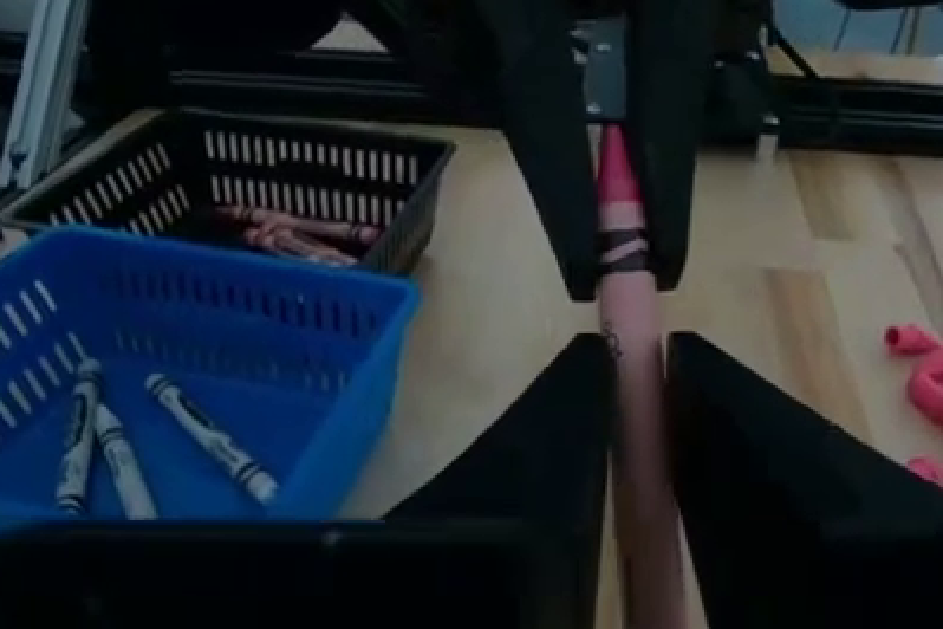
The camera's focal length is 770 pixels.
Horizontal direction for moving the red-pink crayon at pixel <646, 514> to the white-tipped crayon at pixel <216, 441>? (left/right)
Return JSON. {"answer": "left"}
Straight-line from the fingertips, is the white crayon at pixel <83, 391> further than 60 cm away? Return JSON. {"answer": false}
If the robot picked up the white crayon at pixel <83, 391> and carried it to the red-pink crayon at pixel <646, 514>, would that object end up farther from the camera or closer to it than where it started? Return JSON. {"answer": "closer"}
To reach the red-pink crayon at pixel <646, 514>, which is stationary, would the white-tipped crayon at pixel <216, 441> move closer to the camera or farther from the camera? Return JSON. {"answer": "closer"}
